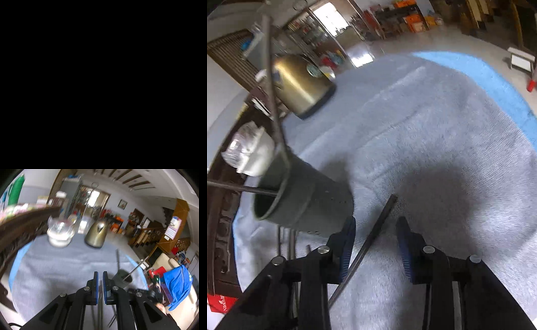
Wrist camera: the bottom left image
Query: checking depth order, the gold kettle near (96, 235) or the point at (93, 313) nearer the camera?
Options: the point at (93, 313) | the gold kettle near (96, 235)
Result: the point at (93, 313)
Query: What is the direct line distance between the point at (114, 253) and the gold kettle near (96, 235)?
Options: 14 cm | 35 cm | 22 cm
Result: 22 cm
Query: How far from the point at (113, 241) is the point at (96, 278)?
Options: 277 cm | 579 cm | 1210 cm
Result: 277 cm
Query: Camera distance of the point at (110, 301)?
Options: 6 cm | 23 cm | 43 cm | 12 cm
Result: 6 cm
Query: closest to cam between the point at (96, 278) and the point at (40, 229)?
Options: the point at (40, 229) | the point at (96, 278)
Result: the point at (96, 278)
Query: Which is closest to the camera between the point at (114, 253) and the point at (113, 241)?
Options: the point at (113, 241) | the point at (114, 253)
Result: the point at (114, 253)
Query: Please determine how far apart the point at (110, 301) and the point at (132, 243) are.
Options: 66 cm | 343 cm | 114 cm | 198 cm
Result: 343 cm
Query: Give me the depth of the point at (132, 243).
Options: 168 cm | 90 cm | 48 cm | 314 cm
Result: 314 cm
